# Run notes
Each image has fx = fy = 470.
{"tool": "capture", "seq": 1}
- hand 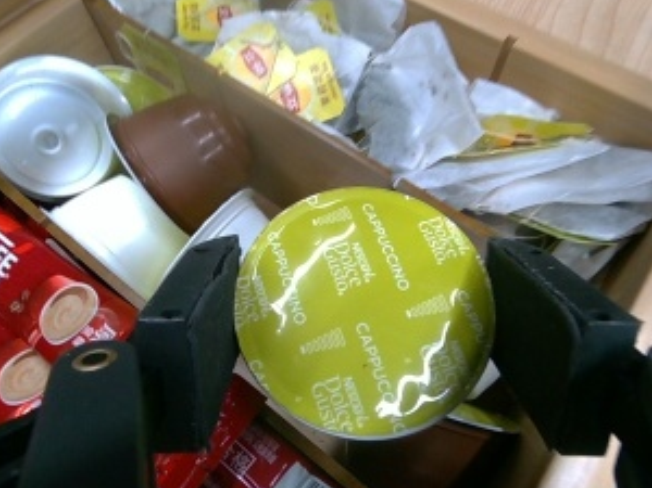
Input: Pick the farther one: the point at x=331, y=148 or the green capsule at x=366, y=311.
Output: point at x=331, y=148
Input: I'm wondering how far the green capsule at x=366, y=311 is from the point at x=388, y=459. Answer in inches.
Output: 2.5
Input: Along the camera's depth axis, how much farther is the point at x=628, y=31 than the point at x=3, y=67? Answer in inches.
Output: 4.1
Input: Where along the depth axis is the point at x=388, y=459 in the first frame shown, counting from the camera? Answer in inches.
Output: 4.9
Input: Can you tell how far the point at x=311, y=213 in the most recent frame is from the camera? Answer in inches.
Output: 3.6
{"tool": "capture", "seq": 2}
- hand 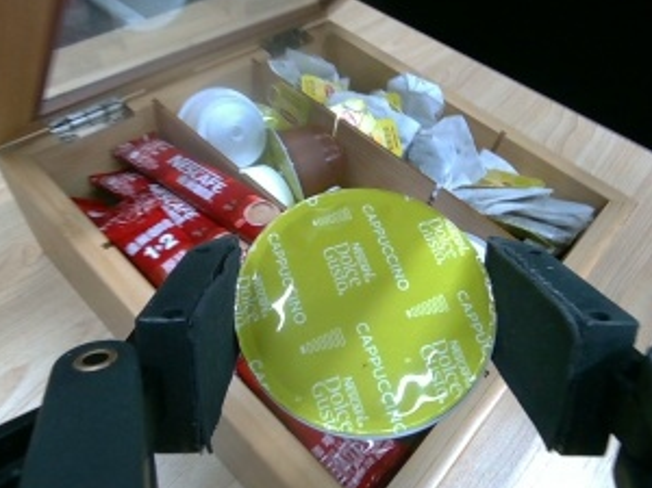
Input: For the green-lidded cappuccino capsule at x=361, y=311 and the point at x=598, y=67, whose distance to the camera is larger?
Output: point at x=598, y=67
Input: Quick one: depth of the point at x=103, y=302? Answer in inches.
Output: 8.1
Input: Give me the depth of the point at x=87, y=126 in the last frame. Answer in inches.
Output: 9.0
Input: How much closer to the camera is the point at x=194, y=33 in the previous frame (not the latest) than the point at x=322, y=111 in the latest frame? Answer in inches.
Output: 3.3
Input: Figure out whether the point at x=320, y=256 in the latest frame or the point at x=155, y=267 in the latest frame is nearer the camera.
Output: point at x=320, y=256 in the latest frame
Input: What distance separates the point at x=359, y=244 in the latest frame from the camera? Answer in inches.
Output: 3.5
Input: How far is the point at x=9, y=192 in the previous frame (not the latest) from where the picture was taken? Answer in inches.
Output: 5.3
